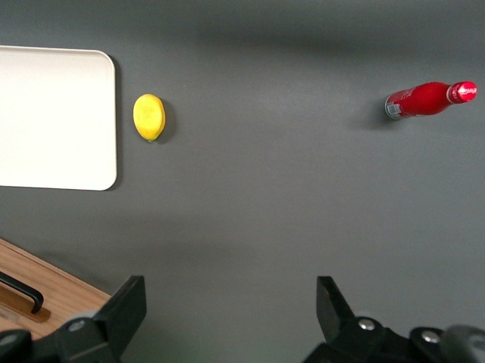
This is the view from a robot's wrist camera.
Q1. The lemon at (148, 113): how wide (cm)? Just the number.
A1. 5.6

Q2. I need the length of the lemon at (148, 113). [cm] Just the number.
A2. 8.6

